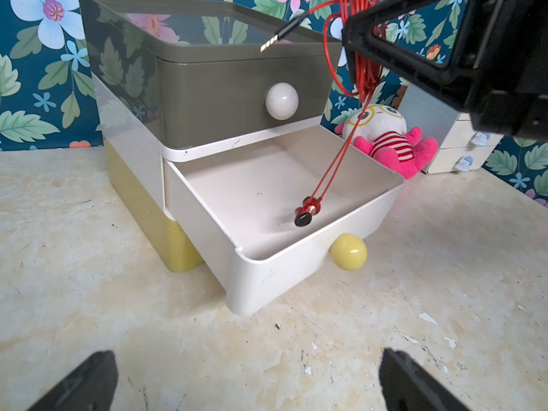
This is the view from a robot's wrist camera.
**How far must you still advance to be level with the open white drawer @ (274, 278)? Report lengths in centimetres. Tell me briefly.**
9.5 cm along the approach axis.

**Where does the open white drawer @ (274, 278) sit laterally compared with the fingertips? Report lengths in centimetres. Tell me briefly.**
For the open white drawer @ (274, 278): 1.4 cm right.

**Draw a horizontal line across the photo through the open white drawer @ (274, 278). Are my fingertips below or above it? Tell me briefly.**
The fingertips appear below the open white drawer @ (274, 278) in the photo.

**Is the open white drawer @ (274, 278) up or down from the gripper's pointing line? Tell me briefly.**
You'd move down.

